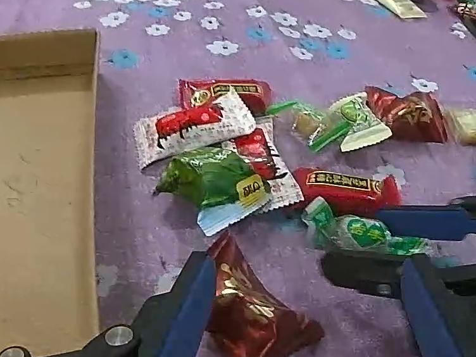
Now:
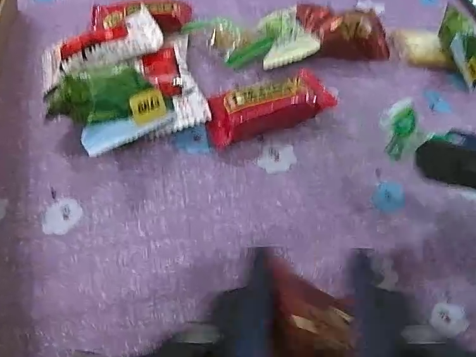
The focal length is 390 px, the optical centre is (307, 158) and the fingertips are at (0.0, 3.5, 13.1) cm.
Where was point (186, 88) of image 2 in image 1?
[279, 173]
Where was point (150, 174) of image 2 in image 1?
[251, 248]
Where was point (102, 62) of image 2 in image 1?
[198, 143]
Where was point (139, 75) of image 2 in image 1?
[242, 161]
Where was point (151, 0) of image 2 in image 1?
[236, 80]
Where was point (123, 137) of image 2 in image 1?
[232, 219]
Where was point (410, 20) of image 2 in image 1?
[459, 96]
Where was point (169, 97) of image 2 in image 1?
[266, 180]
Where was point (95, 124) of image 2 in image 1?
[209, 207]
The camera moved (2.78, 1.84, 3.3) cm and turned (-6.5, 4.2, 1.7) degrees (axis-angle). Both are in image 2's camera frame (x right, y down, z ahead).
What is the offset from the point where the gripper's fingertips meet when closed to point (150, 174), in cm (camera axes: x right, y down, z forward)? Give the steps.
Match in image 1: (251, 248)
Lens distortion: too large to triangulate
Depth ≈ 16.2 cm
Right of the camera ≈ -6.9 cm
Down from the camera ≈ 0.7 cm
From the fingertips = (right, down, depth) − fingertips = (-6.9, 0.7, 16.2) − (0.0, 3.5, 13.1) = (-6.9, -2.8, 3.1) cm
Between the fingers? no
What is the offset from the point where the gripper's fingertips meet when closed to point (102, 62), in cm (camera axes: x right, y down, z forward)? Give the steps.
Match in image 1: (198, 143)
Lens distortion: too large to triangulate
Depth ≈ 18.1 cm
Right of the camera ≈ -10.9 cm
Down from the camera ≈ -5.0 cm
From the fingertips = (right, down, depth) − fingertips = (-10.9, -5.0, 18.1) − (0.0, 3.5, 13.1) = (-10.9, -8.5, 5.0) cm
Between the fingers? no
